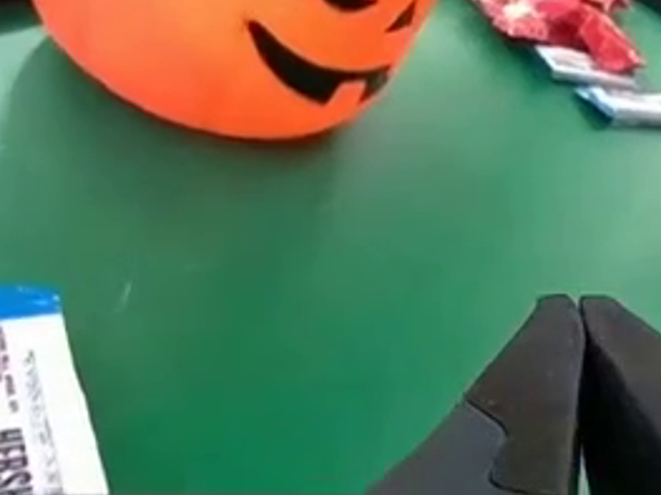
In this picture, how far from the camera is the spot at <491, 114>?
42.5cm
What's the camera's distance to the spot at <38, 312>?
23.4cm
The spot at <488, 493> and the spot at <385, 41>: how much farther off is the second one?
25.3cm
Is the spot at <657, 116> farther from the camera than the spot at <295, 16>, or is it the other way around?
The spot at <657, 116>
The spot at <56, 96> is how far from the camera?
33.1cm
